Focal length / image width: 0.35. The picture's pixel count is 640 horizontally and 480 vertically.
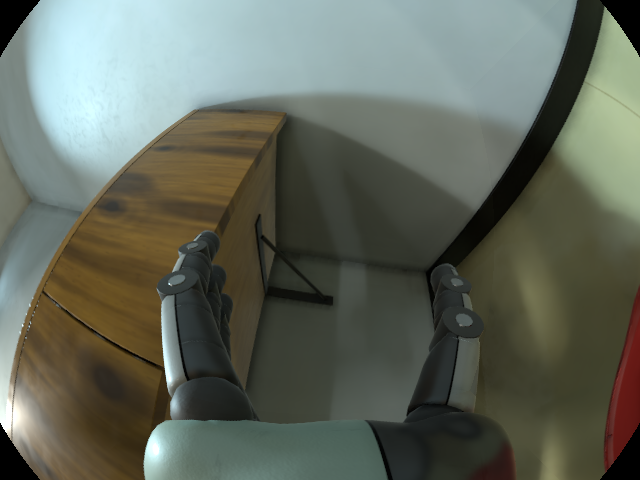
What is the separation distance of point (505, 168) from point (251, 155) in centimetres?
55.8

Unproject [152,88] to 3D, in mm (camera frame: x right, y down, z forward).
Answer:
(-371, -336, 310)

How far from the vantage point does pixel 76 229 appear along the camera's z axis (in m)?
0.145

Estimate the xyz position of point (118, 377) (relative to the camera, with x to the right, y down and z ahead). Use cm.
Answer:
(-13.9, 9.5, 8.6)

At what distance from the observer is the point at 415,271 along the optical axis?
0.748 metres

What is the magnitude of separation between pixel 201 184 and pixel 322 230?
43.9 centimetres

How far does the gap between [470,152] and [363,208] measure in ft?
0.980

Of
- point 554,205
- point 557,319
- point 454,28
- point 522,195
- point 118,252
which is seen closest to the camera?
point 118,252

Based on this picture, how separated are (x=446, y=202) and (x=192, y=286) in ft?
1.902

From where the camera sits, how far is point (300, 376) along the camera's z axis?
48.8 centimetres

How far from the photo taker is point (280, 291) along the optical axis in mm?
624

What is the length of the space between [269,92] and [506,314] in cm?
75.8

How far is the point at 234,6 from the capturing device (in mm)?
205

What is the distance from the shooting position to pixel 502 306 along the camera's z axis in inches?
17.36

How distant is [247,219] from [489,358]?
0.694 metres

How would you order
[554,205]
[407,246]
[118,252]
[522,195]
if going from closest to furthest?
1. [118,252]
2. [554,205]
3. [522,195]
4. [407,246]

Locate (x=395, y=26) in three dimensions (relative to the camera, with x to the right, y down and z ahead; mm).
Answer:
(123, -347, 227)

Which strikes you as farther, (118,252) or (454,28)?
(454,28)

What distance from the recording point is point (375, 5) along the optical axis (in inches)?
7.95

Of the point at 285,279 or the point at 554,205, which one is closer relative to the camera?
the point at 554,205

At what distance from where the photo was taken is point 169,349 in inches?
1.66

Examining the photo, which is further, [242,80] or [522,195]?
[522,195]

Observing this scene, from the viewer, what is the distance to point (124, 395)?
0.080m
